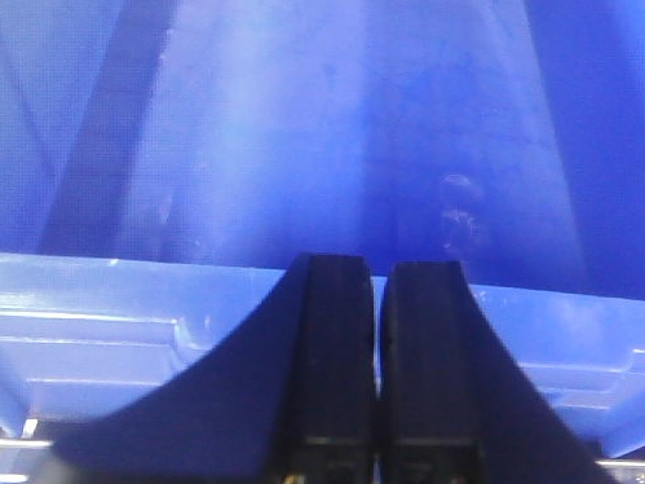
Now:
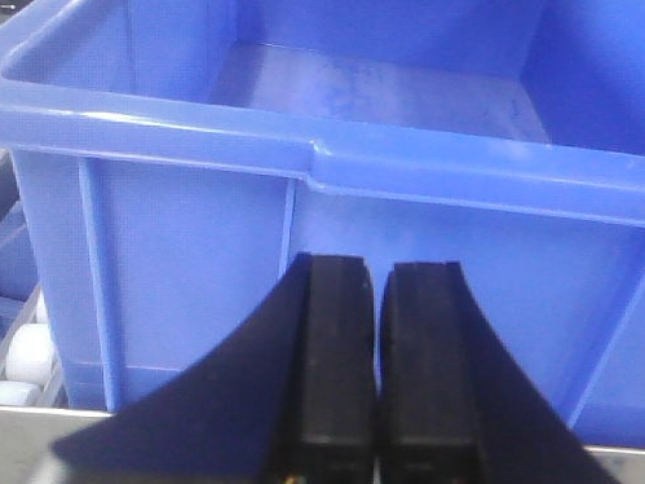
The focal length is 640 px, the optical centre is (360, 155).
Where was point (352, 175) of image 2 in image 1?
hidden
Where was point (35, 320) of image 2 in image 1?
out of view
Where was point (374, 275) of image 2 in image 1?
hidden
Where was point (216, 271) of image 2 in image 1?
[93, 359]
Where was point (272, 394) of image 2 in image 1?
on the gripper
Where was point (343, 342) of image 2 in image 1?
on the gripper
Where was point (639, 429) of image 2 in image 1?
hidden
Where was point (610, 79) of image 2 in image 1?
out of view
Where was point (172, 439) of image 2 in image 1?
on the gripper
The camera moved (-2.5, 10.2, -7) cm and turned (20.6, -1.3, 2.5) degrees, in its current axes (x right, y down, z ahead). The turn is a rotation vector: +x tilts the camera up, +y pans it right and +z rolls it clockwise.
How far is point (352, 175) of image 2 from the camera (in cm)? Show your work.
Match in image 1: hidden, so can't triangulate
Estimated depth ≈ 20.9 cm
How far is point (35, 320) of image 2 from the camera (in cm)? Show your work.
Match in image 1: out of view, so can't triangulate
Estimated depth ≈ 35.8 cm
